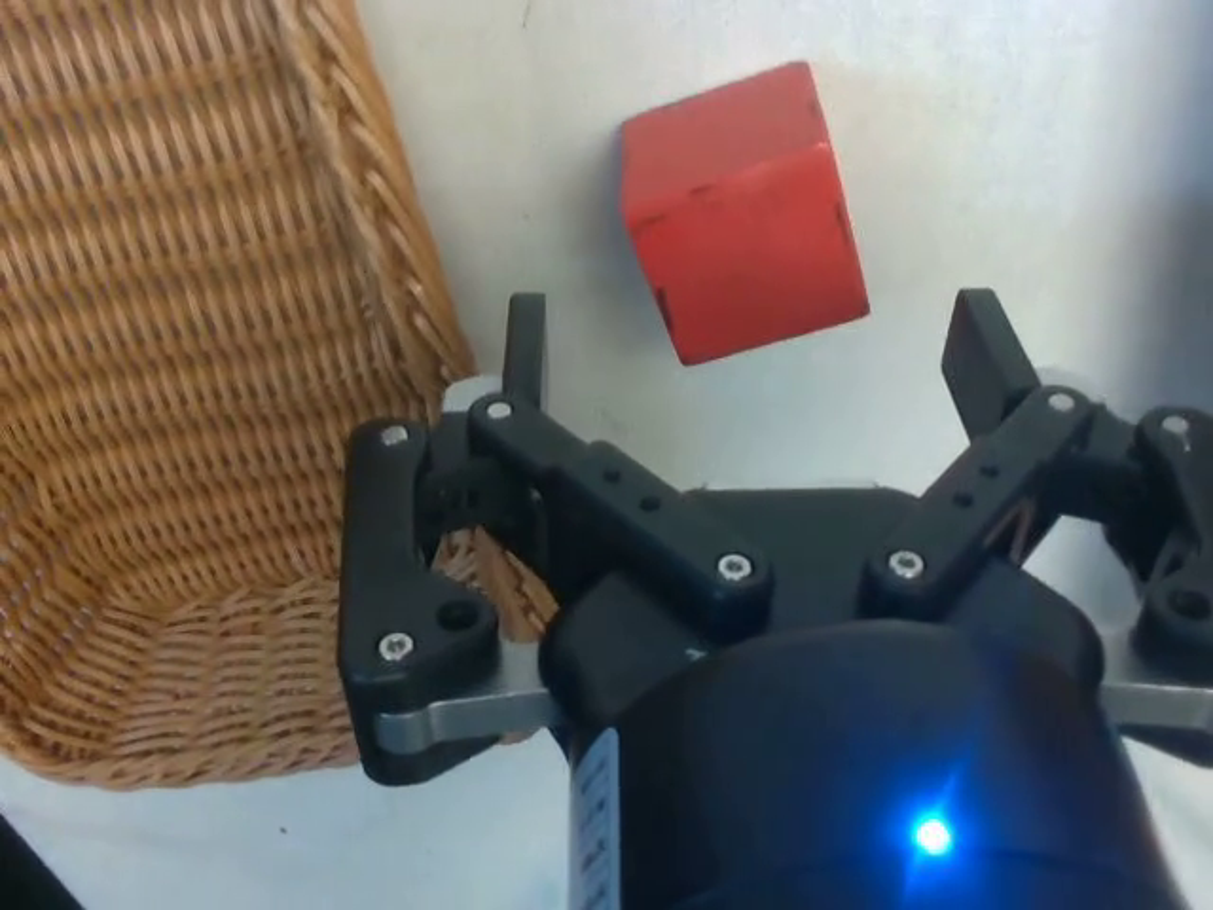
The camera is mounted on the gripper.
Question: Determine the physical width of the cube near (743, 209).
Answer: 48 mm

